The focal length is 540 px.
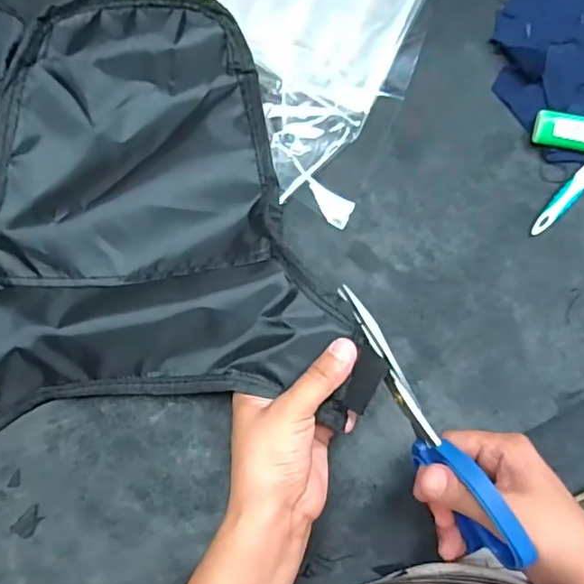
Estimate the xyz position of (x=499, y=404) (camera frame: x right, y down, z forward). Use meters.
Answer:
(0.151, 0.083, 0.381)

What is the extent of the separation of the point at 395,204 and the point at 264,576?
279mm

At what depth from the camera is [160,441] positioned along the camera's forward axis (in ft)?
1.235

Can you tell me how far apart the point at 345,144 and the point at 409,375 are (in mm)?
180

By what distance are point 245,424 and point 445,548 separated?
0.460 ft

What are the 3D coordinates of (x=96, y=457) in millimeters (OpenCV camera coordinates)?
(-137, 117, 373)

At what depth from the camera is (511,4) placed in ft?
1.504

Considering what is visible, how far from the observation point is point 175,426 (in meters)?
0.379

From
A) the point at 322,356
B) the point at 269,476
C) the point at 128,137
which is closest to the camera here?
the point at 269,476

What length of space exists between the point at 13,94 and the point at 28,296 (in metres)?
0.134

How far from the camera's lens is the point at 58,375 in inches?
14.38

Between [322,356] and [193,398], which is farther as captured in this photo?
[193,398]

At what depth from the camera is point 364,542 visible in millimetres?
359

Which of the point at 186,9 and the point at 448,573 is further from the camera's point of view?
the point at 186,9

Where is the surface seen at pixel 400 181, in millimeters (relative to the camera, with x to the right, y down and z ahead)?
(83, -81, 425)

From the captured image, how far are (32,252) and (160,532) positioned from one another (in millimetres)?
207

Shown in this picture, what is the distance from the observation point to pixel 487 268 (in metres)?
0.408

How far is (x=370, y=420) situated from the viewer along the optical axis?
380 mm

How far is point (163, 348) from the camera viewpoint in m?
0.349

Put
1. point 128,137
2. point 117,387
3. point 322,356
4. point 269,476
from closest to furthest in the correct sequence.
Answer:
point 269,476, point 322,356, point 117,387, point 128,137

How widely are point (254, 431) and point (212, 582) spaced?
0.269 ft

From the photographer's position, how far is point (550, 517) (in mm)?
267
